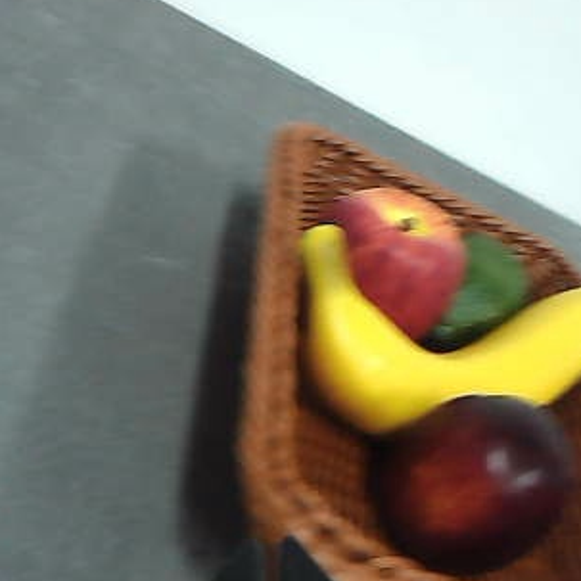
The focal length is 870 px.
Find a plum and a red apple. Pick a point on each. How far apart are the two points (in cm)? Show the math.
Plum: pixel (472, 476), depth: about 29.8 cm
Red apple: pixel (405, 257), depth: about 35.8 cm
Gap in the image plane: about 8.3 cm
Depth gap = 35.8 - 29.8 = 6.0 cm
Straight-line distance = sqrt(gap in the image plane^2 + depth gap^2) = sqrt(8.3^2 + 6.0^2) = 10.2 cm
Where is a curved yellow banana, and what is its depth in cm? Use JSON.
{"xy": [440, 365], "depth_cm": 34.9}
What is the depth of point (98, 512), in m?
0.277
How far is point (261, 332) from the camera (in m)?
0.286
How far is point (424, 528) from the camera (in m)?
0.308
